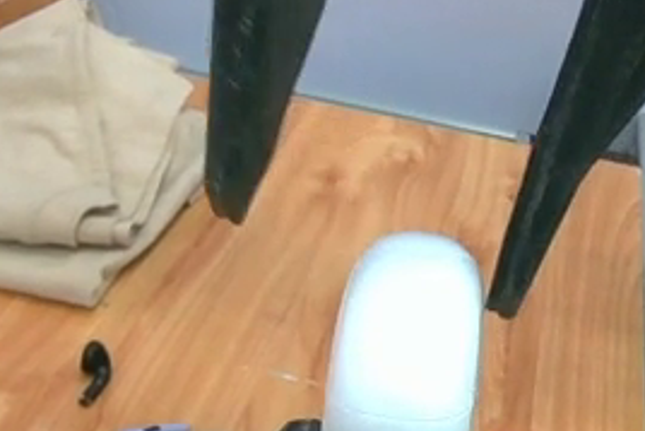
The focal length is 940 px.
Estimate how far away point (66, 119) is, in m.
0.546
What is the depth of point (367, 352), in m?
0.124
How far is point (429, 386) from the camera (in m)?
0.122
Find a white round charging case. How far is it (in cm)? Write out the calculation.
Location: (398, 381)
Edges: (324, 388), (473, 406)
Apparent size = √((473 - 324)² + (406 - 388)²) = 150 px
True size ≈ 2.0 cm
Distance = focal length × true size / apparent size = 940 × 2.0 / 150 = 12.5 cm
